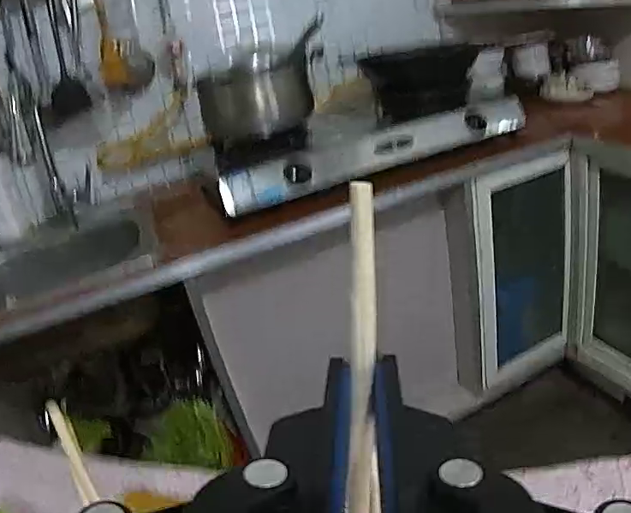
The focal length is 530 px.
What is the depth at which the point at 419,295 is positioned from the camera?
1181mm

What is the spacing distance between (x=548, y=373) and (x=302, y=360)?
802 millimetres

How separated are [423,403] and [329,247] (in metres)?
0.545

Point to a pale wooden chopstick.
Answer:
(362,271)

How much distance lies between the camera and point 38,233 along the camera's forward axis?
3.926 feet

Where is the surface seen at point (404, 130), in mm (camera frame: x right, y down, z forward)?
(178, -253, 1031)

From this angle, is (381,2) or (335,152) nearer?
(335,152)

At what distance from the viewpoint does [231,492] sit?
0.247 ft

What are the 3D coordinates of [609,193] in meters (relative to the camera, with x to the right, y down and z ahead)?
(0.685, -0.143, 1.093)

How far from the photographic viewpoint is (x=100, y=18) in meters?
1.120

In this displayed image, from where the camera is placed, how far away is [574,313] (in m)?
1.307

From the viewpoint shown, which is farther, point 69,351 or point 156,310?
point 156,310

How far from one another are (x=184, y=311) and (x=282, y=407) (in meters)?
0.292

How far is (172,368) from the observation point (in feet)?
4.578

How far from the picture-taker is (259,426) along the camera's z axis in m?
1.075

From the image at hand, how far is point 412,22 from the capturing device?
1.495 m

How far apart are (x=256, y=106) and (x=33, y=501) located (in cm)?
81.0

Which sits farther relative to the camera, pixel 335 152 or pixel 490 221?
pixel 490 221
